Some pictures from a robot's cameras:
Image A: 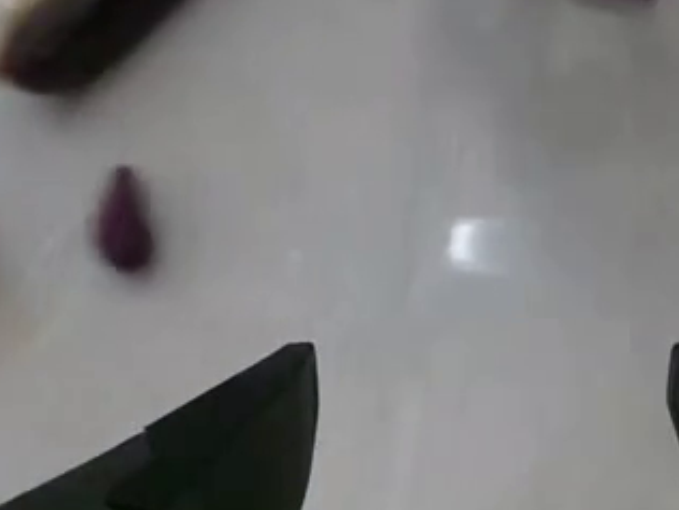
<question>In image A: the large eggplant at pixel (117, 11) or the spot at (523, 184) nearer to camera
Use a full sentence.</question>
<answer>Between the large eggplant at pixel (117, 11) and the spot at (523, 184), the one that comes first in depth is the spot at (523, 184).</answer>
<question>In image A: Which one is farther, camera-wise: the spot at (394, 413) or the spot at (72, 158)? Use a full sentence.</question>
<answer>Between the spot at (394, 413) and the spot at (72, 158), the one lying at greater depth is the spot at (72, 158).</answer>
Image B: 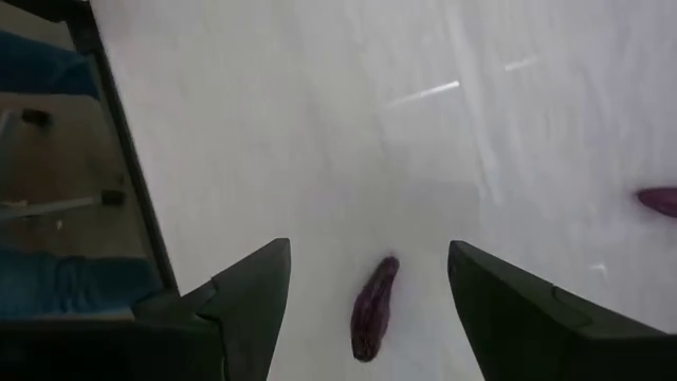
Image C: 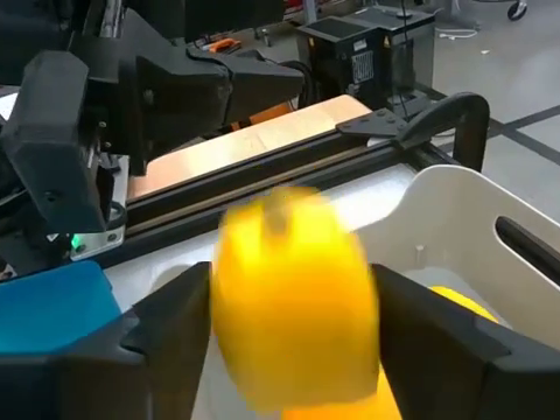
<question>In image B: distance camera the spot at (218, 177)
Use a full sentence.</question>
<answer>From the lens, the spot at (218, 177) is about 212 mm away.</answer>
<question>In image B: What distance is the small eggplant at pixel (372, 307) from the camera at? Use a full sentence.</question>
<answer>The z-distance from the camera to the small eggplant at pixel (372, 307) is 190 mm.</answer>
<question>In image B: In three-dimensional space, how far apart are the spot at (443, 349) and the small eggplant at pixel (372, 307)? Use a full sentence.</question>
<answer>The segment joining the spot at (443, 349) and the small eggplant at pixel (372, 307) has a length of 53 mm.</answer>
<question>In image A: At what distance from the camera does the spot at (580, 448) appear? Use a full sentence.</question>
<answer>From the lens, the spot at (580, 448) is about 241 mm away.</answer>
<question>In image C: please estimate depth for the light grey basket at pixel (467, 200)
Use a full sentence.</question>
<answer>The light grey basket at pixel (467, 200) appears at a camera distance of 231 mm.</answer>
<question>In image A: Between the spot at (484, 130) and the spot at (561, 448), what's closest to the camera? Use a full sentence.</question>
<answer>Measured from the camera, the closer of the spot at (484, 130) and the spot at (561, 448) is the spot at (561, 448).</answer>
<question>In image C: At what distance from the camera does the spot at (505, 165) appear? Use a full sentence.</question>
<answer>The camera sees the spot at (505, 165) at a depth of 1728 mm.</answer>
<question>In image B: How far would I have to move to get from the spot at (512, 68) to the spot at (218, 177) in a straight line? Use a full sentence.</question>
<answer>The real-world distance between the spot at (512, 68) and the spot at (218, 177) is approximately 181 mm.</answer>
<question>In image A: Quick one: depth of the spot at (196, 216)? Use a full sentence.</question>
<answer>The depth at the spot at (196, 216) is 335 mm.</answer>
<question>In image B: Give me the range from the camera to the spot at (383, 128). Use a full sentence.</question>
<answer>The camera's distance to the spot at (383, 128) comes out to 196 mm.</answer>
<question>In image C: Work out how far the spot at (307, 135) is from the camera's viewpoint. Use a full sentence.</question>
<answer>The distance between the lens and the spot at (307, 135) is 462 mm.</answer>
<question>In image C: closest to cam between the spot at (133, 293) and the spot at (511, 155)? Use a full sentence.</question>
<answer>Between the spot at (133, 293) and the spot at (511, 155), the one closer to the camera is the spot at (133, 293).</answer>
